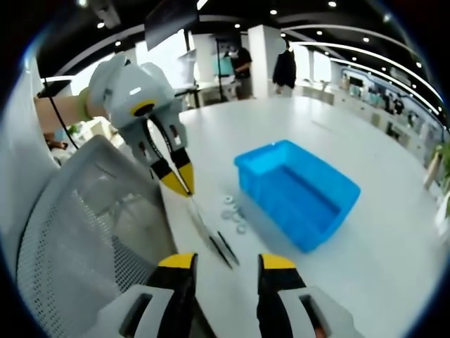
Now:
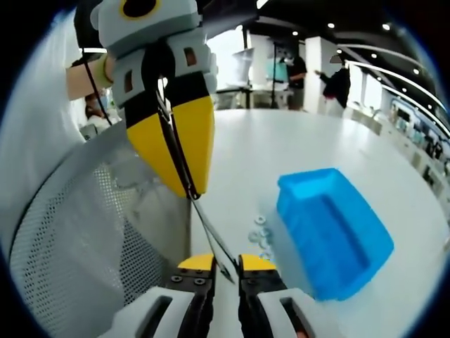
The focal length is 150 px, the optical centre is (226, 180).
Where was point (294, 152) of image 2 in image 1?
[247, 136]
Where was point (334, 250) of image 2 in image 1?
[304, 208]
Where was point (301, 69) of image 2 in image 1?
[246, 59]
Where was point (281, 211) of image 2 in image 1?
[244, 187]
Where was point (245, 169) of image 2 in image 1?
[204, 161]
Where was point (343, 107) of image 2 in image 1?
[292, 87]
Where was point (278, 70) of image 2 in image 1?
[222, 65]
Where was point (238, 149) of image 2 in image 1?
[194, 146]
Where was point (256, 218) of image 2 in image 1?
[224, 199]
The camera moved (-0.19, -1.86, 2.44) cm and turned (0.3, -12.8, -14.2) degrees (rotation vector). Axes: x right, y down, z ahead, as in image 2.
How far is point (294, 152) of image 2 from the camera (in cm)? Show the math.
Same point in image 1: (247, 136)
Lens distortion: too large to triangulate
Estimated depth ≈ 35.1 cm
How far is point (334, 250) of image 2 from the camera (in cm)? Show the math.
Same point in image 1: (304, 208)
Lens distortion: too large to triangulate
Estimated depth ≈ 14.8 cm
